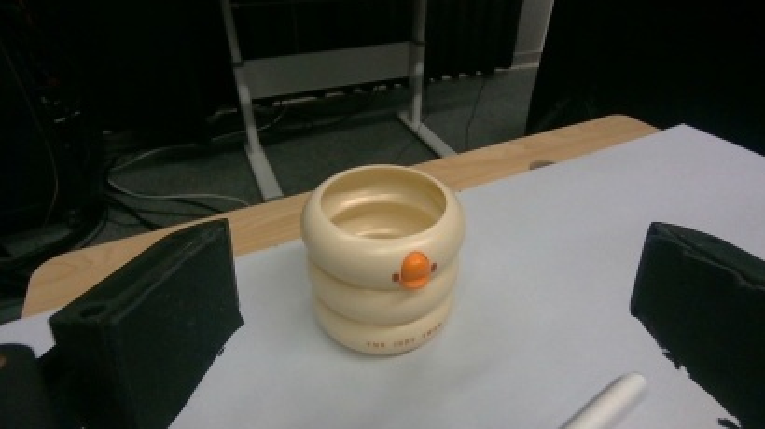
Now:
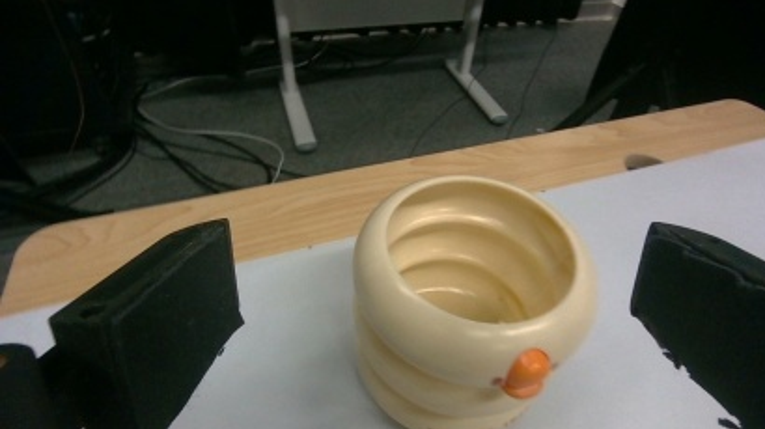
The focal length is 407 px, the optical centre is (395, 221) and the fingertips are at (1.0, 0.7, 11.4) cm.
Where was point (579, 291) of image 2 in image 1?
[446, 218]
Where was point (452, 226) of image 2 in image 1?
[372, 207]
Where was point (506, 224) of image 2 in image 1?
[405, 195]
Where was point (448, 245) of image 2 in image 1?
[373, 223]
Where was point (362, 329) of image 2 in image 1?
[313, 270]
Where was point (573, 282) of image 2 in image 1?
[444, 213]
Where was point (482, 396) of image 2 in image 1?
[396, 300]
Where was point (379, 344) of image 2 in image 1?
[323, 273]
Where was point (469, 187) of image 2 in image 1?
[378, 174]
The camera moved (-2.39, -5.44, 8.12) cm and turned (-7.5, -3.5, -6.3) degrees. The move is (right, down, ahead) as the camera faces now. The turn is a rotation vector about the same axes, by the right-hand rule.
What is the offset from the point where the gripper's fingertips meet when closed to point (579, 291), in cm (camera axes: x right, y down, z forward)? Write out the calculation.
Same point in image 1: (446, 218)
Lens distortion: small
Without the rotation = (446, 218) rotated by (7.5, 3.5, 6.3) degrees = (475, 171)
Disparity in y = 171 − 291 = -120 px
Pixels from centre = 171 − 221 = -50 px
Depth = (focal length × move down − pixels from centre × move ahead) / disparity = (407 × (-5.44) − (-50) × 8.12) / (-120) = (-2214.08 − (-406)) / (-120) = -1808.08 / (-120) = 15.1 cm
Right of the camera = (x − centre x) × depth / focal length = (579 − 395) × 15.1 / 407 = 6.8 cm
Down from the camera = (y − centre y) × depth / focal length = (291 − 221) × 15.1 / 407 = 2.6 cm
From the fingertips = (right, down, depth) − fingertips = (6.8, 2.6, 15.1) − (1.0, 0.7, 11.4) = (5.8, 1.9, 3.7) cm
Between the fingers? no
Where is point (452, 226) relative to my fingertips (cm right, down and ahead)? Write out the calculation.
Same point in image 1: (372, 207)
Lens distortion: small
Without the rotation = (372, 207) rotated by (7.5, 3.5, 6.3) degrees = (401, 152)
Disparity in y = 152 − 226 = -74 px
Pixels from centre = 152 − 221 = -69 px
Depth = (focal length × move down − pixels from centre × move ahead) / disparity = (407 × (-5.44) − (-69) × 8.12) / (-74) = (-2214.08 − (-560.28)) / (-74) = -1653.8 / (-74) = 22.3 cm
Right of the camera = (x − centre x) × depth / focal length = (452 − 395) × 22.3 / 407 = 3.1 cm
Down from the camera = (y − centre y) × depth / focal length = (226 − 221) × 22.3 / 407 = 0.3 cm
From the fingertips = (right, down, depth) − fingertips = (3.1, 0.3, 22.3) − (1.0, 0.7, 11.4) = (2.1, -0.4, 10.9) cm
Between the fingers? no
